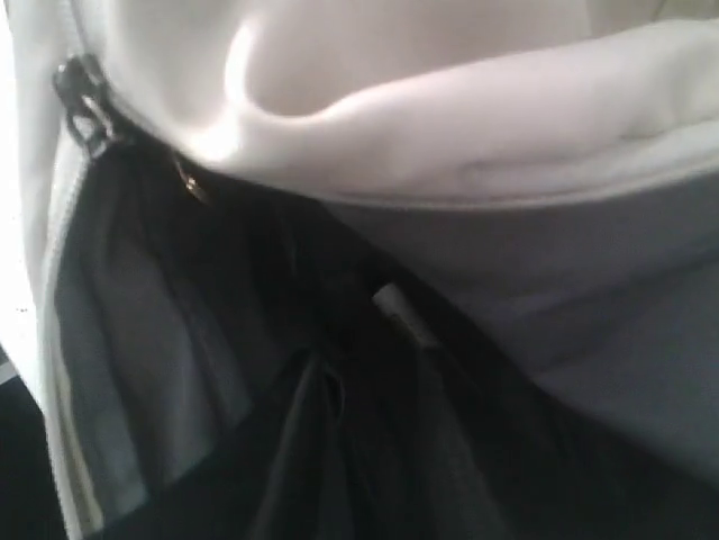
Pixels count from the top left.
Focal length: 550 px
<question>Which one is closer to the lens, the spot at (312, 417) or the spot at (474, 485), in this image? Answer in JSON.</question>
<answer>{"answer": "spot at (474, 485)"}</answer>
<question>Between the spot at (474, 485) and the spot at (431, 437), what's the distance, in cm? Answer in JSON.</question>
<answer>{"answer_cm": 2.8}</answer>
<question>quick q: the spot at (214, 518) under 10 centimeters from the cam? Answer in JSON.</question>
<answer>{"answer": true}</answer>
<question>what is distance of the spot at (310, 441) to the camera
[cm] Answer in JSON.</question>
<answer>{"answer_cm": 9.8}</answer>
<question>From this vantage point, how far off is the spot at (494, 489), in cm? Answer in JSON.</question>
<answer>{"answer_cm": 6.8}</answer>
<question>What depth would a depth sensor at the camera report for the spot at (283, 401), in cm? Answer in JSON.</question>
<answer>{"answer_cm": 9.5}</answer>
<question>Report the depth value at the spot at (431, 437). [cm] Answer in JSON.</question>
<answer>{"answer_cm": 9.8}</answer>
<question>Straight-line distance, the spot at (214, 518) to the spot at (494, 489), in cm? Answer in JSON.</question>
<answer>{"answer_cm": 3.3}</answer>
